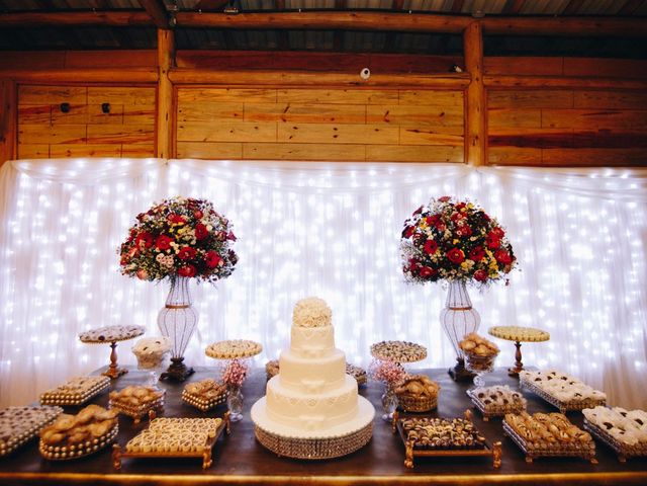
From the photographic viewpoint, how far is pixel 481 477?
1.48m

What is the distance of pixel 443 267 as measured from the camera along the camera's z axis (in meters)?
2.54

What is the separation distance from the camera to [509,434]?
1.77 meters

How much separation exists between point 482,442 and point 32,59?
17.4ft

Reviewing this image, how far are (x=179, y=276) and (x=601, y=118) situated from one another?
4532mm

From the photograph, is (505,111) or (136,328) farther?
(505,111)

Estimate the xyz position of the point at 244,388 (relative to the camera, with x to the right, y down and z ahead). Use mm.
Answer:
(-520, 951, 2438)

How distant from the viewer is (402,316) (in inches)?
148

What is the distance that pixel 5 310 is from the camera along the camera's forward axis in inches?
144

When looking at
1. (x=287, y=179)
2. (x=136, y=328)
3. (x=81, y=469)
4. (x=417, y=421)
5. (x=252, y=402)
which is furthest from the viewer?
(x=287, y=179)

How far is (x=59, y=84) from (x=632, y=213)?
6165mm

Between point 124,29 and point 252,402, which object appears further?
point 124,29

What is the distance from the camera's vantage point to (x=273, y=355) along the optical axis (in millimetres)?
3719

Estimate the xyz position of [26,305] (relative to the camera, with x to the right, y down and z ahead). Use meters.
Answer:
(-2.94, 0.62, 3.69)

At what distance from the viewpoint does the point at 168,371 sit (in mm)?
2596

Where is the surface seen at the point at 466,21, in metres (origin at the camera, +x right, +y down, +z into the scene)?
(1.48, -2.29, 3.85)

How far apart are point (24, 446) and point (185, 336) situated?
3.42 feet

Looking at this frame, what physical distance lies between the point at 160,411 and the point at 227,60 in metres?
3.55

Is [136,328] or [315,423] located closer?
[315,423]

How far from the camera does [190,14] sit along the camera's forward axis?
12.4ft

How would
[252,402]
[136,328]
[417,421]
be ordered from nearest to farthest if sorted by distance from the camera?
[417,421], [252,402], [136,328]

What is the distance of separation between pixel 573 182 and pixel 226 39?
403cm

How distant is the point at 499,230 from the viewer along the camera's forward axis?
8.52 ft
